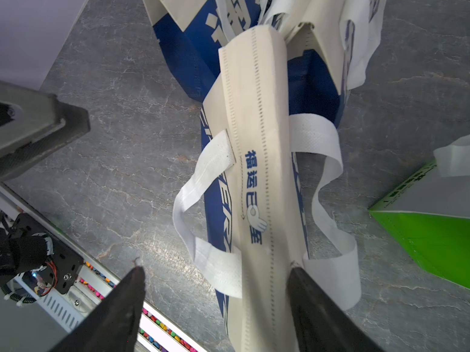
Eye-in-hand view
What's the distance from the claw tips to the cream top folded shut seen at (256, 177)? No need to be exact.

0.05 meters

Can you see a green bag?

Yes

